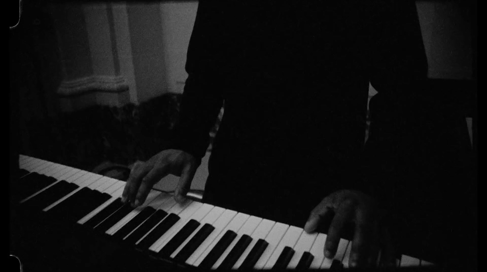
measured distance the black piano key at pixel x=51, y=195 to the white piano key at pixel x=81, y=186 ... 2.1 inches.
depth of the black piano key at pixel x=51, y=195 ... 26.0 inches.
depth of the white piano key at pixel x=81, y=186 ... 26.8 inches.
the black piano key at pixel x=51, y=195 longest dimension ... 4.0 inches.
